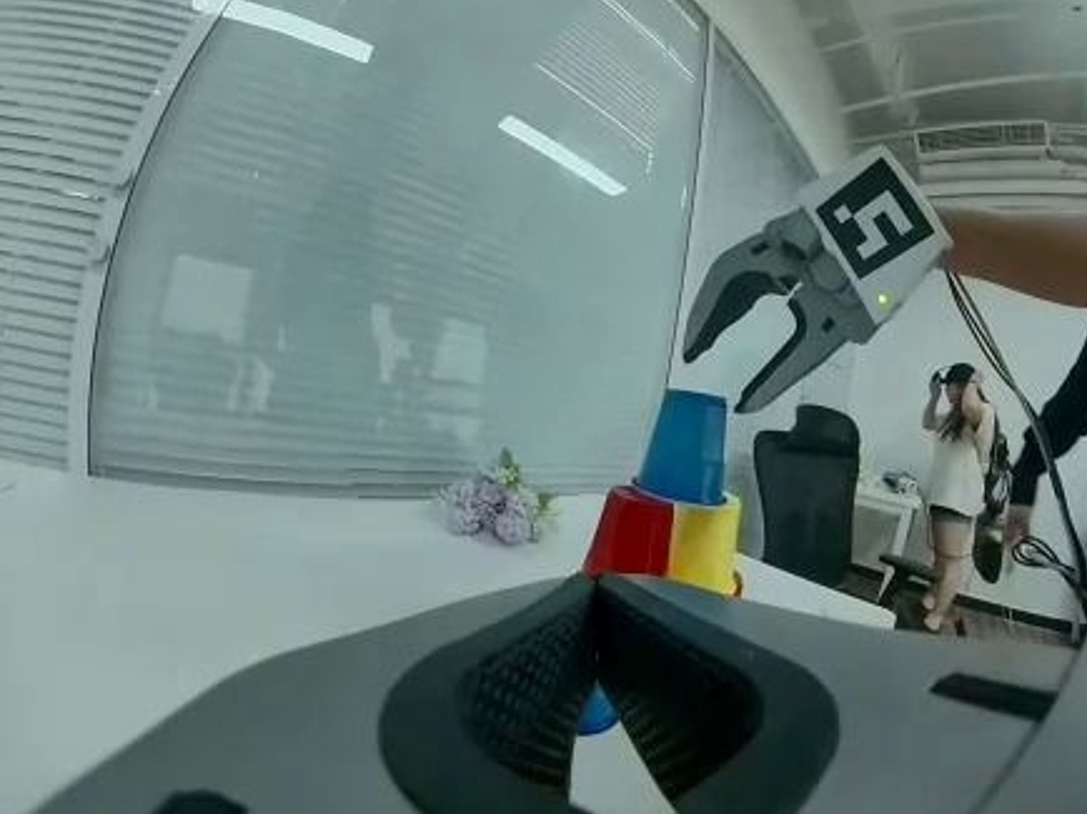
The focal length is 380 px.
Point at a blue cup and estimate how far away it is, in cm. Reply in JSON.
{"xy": [682, 467], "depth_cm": 25.7}
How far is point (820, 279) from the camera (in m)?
0.219
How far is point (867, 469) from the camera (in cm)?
228.1
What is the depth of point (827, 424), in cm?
118.0
